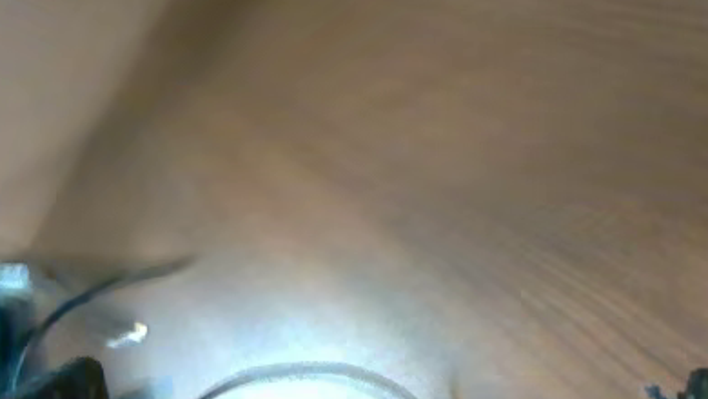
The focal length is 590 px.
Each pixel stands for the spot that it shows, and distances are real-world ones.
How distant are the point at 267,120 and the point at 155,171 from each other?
0.204 m

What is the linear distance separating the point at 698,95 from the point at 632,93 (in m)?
0.035

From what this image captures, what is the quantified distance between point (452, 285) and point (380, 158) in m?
0.125

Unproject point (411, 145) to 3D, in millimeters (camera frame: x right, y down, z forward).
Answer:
(41, -38, 420)

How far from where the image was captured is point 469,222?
361 mm

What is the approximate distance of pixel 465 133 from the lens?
387mm

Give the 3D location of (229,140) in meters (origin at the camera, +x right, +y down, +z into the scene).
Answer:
(-0.124, -0.060, 0.603)

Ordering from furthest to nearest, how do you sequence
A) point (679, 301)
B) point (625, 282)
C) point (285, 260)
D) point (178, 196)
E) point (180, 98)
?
point (180, 98)
point (178, 196)
point (285, 260)
point (625, 282)
point (679, 301)

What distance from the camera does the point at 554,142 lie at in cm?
33.7

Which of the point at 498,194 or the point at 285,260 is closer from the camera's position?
the point at 498,194

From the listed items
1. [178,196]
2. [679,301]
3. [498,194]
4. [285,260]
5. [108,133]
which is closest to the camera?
[679,301]

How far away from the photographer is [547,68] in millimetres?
358

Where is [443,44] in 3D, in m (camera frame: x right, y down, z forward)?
(0.068, -0.116, 0.433)

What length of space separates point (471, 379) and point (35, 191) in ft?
2.638

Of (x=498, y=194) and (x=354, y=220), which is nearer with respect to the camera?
(x=498, y=194)

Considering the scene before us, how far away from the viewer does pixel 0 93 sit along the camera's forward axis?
2.760 feet

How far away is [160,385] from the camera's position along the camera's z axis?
0.534m

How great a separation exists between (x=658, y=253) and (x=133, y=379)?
47.8 cm

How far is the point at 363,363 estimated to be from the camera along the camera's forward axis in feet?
1.248

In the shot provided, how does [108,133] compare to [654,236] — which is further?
[108,133]

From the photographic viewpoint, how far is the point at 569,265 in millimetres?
305

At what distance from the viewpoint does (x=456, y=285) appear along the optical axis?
0.352 m

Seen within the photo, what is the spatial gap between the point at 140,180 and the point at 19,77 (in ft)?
0.940
